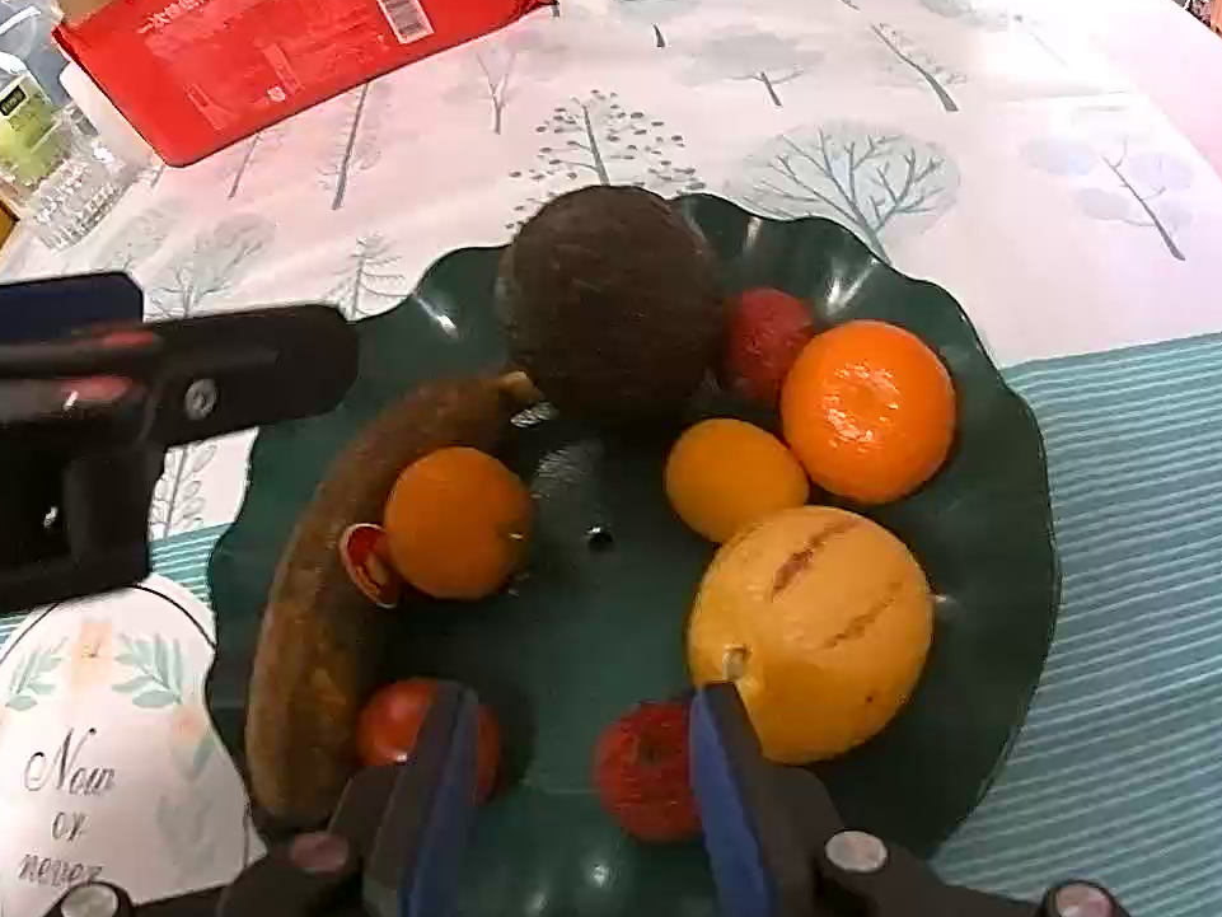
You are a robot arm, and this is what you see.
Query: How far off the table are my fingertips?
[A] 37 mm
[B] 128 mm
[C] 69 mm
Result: C
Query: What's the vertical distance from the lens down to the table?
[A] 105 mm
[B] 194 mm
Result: B
